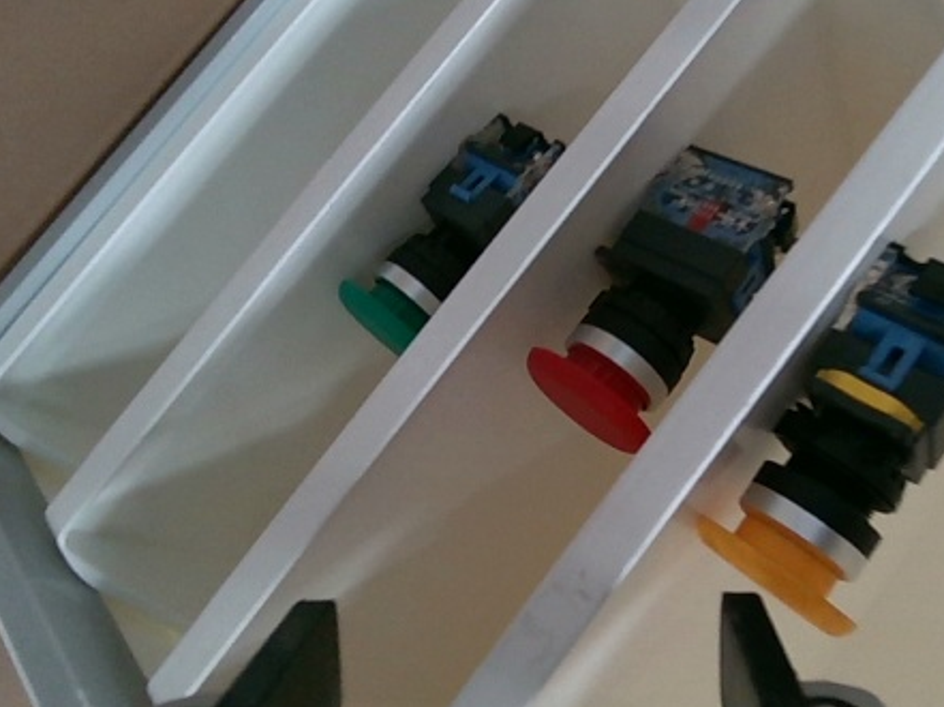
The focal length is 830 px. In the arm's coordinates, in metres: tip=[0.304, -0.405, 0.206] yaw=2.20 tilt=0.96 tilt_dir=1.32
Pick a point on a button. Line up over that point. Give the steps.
Button: at (805, 534)
Spot straight below the gripper: (386, 473)
Error right in the picture: about 0.052 m
Error up in the picture: about 0.007 m, after correcting for the viewing angle (in raw pixels, the point is below the landing spot)
Picture right, in the arm's axes = (cos(yaw), sin(yaw)) = (cos(2.20), sin(2.20)) = (-0.589, 0.808)
Picture up, in the arm's axes = (-sin(yaw), cos(yaw)) = (-0.808, -0.589)
Move = error right * picture right + error up * picture up = 0.052 * (-0.589, 0.808) + 0.007 * (-0.808, -0.589) = (-0.036, 0.038) m
New position = tip + move = (0.304, -0.405) + (-0.036, 0.038) = (0.268, -0.367) m
Distance to move = sqrt((-0.036)^2 + 0.038^2) = 0.052 m
Lined up before moving (within 0.02 m)? 0.052 >= 0.02, so no
